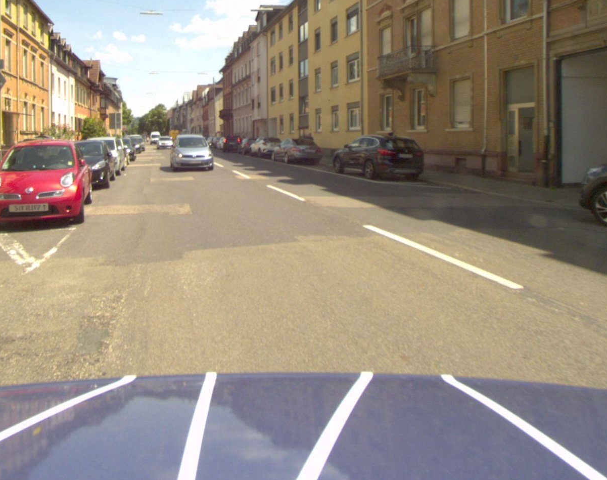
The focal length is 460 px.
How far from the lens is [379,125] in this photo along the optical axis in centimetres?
2374

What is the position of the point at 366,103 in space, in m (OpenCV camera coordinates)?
(3.28, -7.32, 24.97)

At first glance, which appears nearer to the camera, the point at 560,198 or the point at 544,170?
the point at 560,198

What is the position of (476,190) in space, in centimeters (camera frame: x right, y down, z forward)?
(498, -161, 1500)

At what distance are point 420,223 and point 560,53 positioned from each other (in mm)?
8522

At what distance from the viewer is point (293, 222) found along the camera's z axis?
8621 millimetres

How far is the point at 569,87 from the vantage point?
14.0 m

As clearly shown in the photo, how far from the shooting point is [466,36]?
1740 centimetres

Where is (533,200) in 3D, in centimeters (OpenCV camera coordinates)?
(574, -116, 1330)

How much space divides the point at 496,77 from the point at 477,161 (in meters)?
3.03

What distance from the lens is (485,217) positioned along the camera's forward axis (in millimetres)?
9944

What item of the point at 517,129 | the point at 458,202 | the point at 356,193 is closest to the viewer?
the point at 458,202

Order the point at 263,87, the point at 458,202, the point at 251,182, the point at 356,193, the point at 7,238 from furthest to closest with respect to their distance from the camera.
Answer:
the point at 263,87 → the point at 251,182 → the point at 356,193 → the point at 458,202 → the point at 7,238

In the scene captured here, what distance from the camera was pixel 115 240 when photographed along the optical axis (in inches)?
279

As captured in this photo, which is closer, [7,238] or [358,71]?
[7,238]

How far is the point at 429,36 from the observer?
63.4ft

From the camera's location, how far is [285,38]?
3721 cm

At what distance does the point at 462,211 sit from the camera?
10.5m

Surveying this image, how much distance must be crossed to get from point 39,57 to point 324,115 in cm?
2026

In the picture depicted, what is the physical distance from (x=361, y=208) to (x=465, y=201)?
352 centimetres

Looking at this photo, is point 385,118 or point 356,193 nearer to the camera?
point 356,193

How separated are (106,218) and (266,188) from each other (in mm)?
5428

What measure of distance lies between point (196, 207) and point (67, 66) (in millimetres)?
34179
